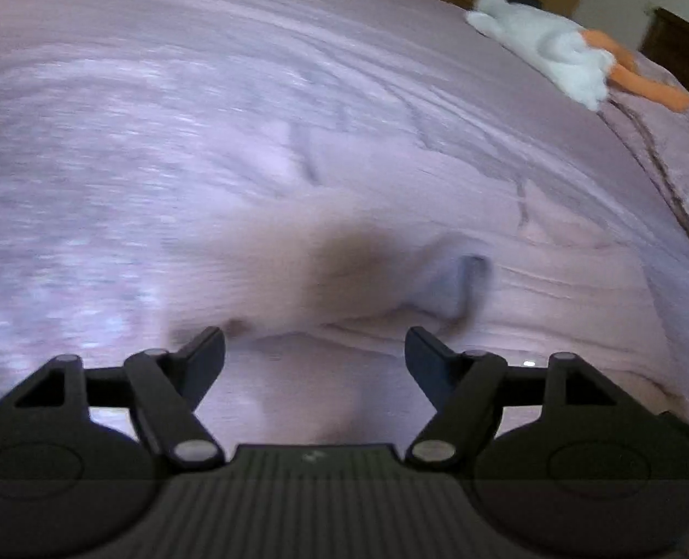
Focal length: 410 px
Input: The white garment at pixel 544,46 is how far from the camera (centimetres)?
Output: 84.4 cm
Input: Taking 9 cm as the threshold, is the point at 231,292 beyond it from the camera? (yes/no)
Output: yes
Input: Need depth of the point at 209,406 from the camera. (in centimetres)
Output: 17.9 cm
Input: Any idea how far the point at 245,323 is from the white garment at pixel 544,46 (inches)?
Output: 41.8 in
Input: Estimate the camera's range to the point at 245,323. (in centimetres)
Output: 20.8 cm
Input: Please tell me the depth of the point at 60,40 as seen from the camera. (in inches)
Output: 12.4 in
